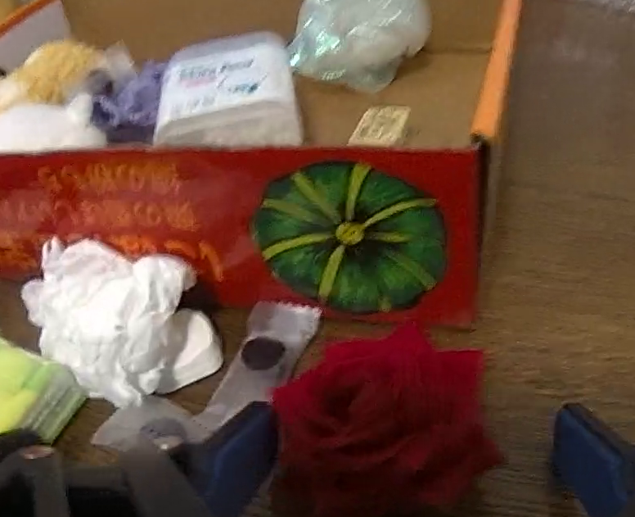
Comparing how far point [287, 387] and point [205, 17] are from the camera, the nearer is point [287, 387].
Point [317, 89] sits 13.2in from the camera.
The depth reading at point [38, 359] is 7.5in.
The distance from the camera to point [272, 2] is 14.5in.
